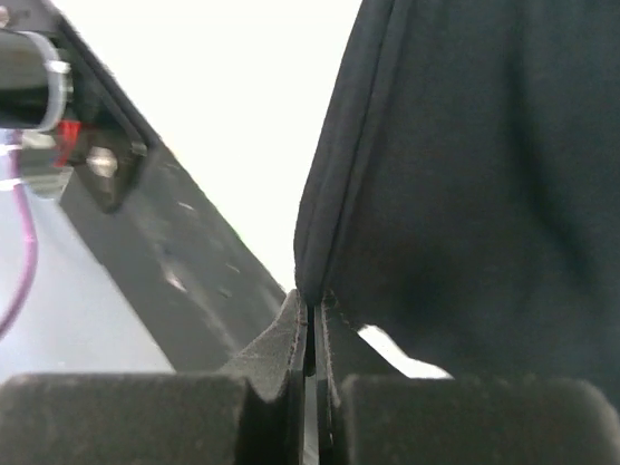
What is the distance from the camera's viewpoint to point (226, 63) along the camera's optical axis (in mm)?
236

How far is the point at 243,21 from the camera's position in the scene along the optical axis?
225mm

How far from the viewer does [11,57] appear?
27.0 centimetres

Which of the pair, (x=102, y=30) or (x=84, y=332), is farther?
(x=84, y=332)

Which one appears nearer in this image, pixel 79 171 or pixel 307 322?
pixel 307 322

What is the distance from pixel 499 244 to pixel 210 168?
161 millimetres

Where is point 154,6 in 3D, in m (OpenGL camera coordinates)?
(-0.090, 0.131, -0.256)

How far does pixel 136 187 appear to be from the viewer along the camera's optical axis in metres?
0.295

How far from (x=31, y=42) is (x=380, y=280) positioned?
269mm

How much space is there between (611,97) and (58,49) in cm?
32.0

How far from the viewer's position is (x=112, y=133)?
0.289 m

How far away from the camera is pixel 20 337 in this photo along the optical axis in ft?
1.404

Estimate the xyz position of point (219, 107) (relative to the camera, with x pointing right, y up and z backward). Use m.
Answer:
(-0.050, 0.069, -0.244)

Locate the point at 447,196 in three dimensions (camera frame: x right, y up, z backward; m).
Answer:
(0.056, 0.014, -0.178)

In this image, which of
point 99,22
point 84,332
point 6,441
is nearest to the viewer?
point 6,441

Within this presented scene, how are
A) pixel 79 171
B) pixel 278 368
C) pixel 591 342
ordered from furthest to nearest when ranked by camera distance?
pixel 79 171
pixel 591 342
pixel 278 368

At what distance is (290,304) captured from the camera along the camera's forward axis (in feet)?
0.411

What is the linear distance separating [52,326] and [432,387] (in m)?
0.434

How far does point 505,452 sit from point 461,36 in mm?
168

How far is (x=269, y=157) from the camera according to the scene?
232 millimetres

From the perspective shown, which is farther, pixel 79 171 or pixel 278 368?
pixel 79 171

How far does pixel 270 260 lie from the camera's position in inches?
9.59

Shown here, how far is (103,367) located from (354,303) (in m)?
0.260
